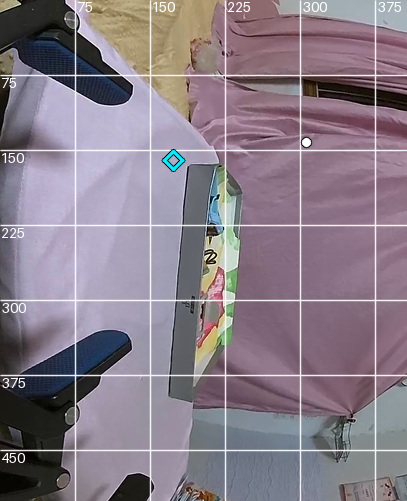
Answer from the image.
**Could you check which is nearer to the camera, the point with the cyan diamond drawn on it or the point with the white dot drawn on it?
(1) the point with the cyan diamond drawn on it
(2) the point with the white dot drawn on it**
(1)

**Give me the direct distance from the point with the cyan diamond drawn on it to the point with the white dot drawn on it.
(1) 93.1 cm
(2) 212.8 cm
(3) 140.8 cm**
(1)

